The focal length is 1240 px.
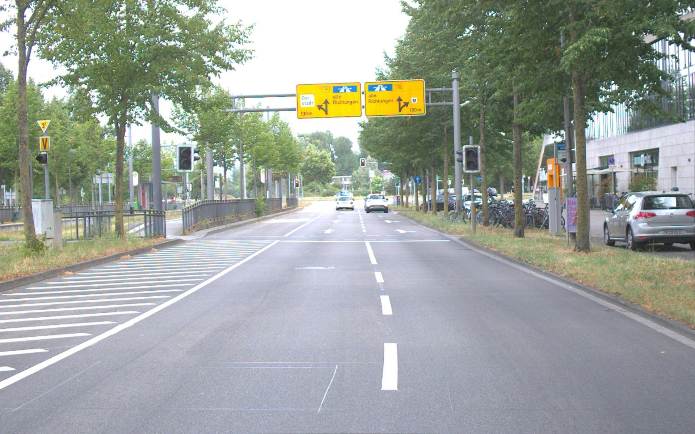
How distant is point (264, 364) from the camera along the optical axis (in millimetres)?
10908

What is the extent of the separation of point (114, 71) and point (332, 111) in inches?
1090

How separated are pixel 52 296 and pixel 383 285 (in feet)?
17.6

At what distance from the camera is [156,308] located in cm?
1659

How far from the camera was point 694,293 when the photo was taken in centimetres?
1604

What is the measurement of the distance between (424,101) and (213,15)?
89.0 ft

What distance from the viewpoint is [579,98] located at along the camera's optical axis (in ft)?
97.9

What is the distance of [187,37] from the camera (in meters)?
35.8

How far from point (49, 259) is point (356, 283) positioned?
7028mm

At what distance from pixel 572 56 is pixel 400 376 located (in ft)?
68.5

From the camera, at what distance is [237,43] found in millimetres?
37325

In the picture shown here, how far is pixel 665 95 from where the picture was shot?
25.9 m

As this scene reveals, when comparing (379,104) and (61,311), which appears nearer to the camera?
(61,311)

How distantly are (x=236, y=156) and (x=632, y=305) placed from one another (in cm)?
5173

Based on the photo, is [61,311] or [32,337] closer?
[32,337]

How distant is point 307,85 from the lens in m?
61.1

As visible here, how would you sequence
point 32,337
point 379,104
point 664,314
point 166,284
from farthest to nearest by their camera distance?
point 379,104 > point 166,284 > point 664,314 > point 32,337

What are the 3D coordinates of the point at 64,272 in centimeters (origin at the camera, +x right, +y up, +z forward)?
(-523, -111, 2310)

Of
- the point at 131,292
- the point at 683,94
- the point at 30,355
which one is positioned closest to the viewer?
the point at 30,355

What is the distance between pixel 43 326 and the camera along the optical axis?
569 inches

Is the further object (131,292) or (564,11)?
(564,11)

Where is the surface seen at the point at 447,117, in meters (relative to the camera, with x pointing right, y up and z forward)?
(5.58, 5.15, 67.52)

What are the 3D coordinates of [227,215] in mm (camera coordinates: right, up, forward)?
(-5405, -144, 57057)
